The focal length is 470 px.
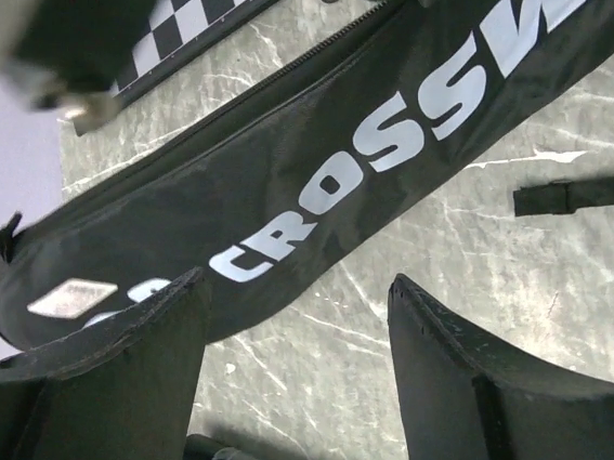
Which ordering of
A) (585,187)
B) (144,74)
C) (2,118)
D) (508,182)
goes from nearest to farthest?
1. (585,187)
2. (508,182)
3. (144,74)
4. (2,118)

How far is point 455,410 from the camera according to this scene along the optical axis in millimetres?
76

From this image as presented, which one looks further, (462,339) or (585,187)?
(585,187)

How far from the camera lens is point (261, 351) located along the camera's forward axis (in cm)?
46.5

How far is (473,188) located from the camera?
350 millimetres

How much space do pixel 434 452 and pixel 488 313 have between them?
0.936ft

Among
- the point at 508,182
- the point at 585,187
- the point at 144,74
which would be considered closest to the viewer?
the point at 585,187

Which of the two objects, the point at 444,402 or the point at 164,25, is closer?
the point at 444,402

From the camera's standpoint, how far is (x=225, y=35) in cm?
45.0

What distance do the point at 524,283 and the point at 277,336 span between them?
23.0cm

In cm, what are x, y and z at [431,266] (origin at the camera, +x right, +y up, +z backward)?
(10.0, -2.9, -37.1)

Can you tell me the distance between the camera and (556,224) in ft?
1.058

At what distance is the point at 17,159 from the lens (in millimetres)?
582

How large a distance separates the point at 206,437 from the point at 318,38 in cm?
40.7

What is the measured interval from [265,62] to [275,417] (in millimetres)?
344

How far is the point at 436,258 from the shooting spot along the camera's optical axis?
14.51 inches

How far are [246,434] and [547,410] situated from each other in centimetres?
48.4

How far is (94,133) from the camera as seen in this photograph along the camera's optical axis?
1.908 ft

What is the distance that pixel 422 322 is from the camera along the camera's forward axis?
3.97 inches

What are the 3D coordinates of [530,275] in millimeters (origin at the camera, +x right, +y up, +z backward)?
(162, -33, -333)

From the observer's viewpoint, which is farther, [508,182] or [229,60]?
[229,60]

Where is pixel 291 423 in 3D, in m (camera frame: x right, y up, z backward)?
(-0.014, -0.187, -0.451)

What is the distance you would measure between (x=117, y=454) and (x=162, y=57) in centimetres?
47.2
